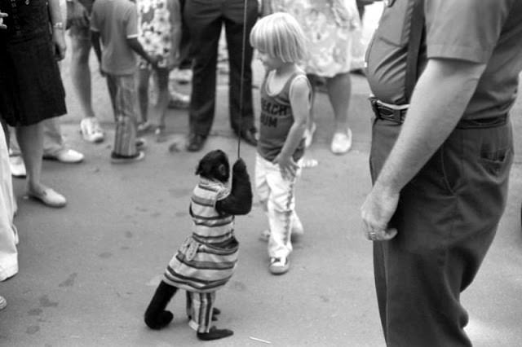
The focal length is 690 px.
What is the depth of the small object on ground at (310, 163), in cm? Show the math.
Opposite edges: (300, 163), (318, 163)
Real size ~ 13.2 cm
Size in the image = 318 - 300 = 18 px
Distance = focal length * real size / size in the image = 690 * 13.2 / 18 = 506.0 cm
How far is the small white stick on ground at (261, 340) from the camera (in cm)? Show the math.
Opposite edges: (249, 337), (271, 343)
Real size ~ 10.8 cm
Size in the image = sqrt((271 - 249)**2 + (343 - 337)**2) = 23 px
Distance = focal length * real size / size in the image = 690 * 10.8 / 23 = 324.0 cm
